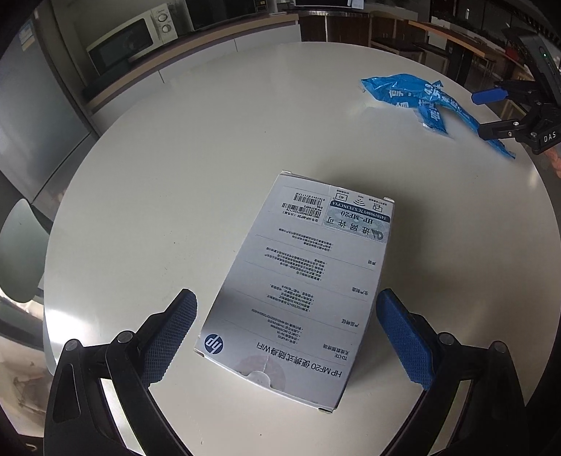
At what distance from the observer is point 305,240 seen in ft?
0.363

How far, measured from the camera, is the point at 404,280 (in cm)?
12.3

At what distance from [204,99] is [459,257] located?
36.3 centimetres

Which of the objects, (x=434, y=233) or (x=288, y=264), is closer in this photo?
(x=288, y=264)

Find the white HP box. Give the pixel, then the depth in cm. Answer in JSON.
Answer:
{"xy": [301, 281], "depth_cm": 10.1}

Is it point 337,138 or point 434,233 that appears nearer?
point 434,233

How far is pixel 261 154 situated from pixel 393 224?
12.7 cm

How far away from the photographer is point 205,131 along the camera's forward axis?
23.4cm

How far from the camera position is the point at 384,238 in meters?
0.105

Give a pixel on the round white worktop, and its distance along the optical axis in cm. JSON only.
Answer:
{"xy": [155, 171], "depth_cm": 21.3}

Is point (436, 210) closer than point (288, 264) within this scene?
No

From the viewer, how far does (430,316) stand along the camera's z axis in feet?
0.354

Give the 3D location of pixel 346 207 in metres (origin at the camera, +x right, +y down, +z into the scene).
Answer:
(0.036, -0.011, 0.117)

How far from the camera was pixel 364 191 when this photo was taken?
160 mm

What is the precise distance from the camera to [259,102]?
0.250 m

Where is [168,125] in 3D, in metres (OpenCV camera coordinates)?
(-0.159, -0.145, 0.264)

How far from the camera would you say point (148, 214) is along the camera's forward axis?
182mm

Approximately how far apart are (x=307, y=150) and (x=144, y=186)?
0.564 feet

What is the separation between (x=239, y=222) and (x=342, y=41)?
88.36 inches
